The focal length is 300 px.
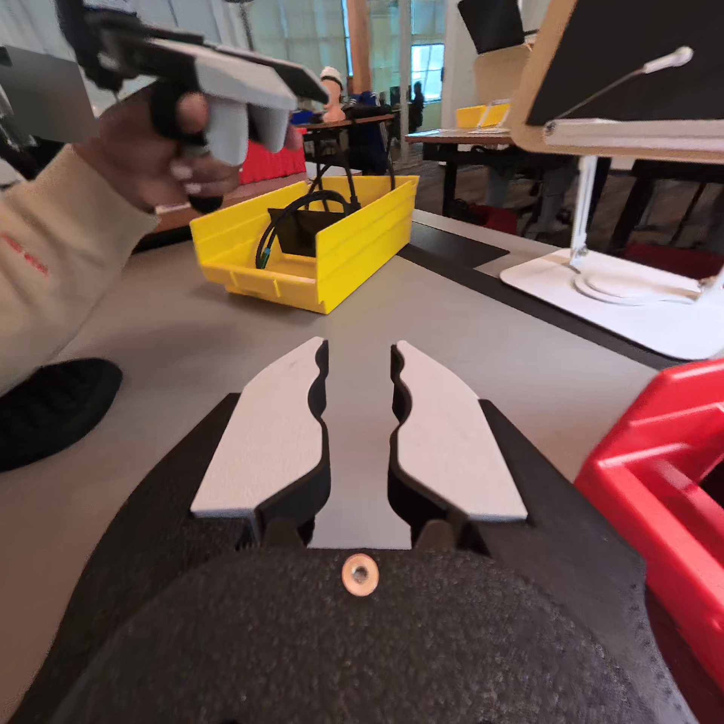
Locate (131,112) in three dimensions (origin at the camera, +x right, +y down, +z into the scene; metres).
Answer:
(-0.159, -0.172, 0.209)

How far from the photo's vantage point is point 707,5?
0.226 m

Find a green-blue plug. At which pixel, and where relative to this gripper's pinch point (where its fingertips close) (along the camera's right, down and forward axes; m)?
(266,254), offset (-0.150, -0.162, 0.338)

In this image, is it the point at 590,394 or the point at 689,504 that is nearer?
the point at 689,504

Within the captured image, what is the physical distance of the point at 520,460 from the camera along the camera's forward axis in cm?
7.5

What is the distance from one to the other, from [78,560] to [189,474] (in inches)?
8.06

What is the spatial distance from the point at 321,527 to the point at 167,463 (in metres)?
0.144

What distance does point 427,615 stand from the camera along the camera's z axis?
4.5cm

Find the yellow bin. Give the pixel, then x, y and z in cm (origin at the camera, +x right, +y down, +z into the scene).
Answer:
(352, 270), at (-1.2, -12.0, 39.7)

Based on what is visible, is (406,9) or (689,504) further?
(406,9)

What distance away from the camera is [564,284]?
38.0cm

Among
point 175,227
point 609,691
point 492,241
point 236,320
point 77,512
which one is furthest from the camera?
point 175,227

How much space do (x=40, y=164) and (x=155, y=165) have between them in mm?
2959

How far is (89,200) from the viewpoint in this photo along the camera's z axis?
9.61 inches

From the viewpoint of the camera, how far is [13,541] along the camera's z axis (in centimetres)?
20.0

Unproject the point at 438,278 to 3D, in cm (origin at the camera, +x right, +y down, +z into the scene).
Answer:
(10.9, -12.0, 43.3)

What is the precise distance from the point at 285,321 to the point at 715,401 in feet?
1.190

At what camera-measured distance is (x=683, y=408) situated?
0.137 meters

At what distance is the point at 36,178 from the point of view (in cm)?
23.7
